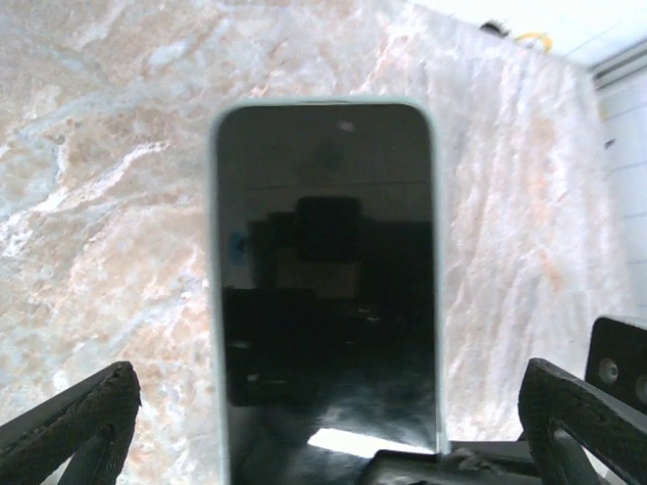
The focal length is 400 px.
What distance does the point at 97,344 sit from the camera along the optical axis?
243 millimetres

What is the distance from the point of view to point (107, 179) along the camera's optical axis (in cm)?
26.1

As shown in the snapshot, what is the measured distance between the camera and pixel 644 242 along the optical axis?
595mm

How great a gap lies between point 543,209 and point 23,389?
1.705 feet

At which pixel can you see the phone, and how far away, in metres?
(325, 294), 0.128 metres

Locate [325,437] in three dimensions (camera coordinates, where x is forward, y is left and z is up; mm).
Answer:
(129, -1, -63)

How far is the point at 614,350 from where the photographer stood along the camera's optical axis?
0.155 m

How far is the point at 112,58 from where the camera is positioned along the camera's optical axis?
0.904 ft

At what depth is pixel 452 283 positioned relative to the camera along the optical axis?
390 millimetres

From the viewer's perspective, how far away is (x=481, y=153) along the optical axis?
0.442 metres

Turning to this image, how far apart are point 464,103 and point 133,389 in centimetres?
44.6

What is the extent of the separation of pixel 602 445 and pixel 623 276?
598 millimetres

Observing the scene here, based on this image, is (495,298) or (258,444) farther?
(495,298)

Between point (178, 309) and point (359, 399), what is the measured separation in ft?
0.583

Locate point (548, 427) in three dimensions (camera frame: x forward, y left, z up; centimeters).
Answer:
(8.3, -4.7, -3.9)

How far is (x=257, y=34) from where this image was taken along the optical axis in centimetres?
33.4

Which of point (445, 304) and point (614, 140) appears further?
point (614, 140)

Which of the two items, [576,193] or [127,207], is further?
[576,193]
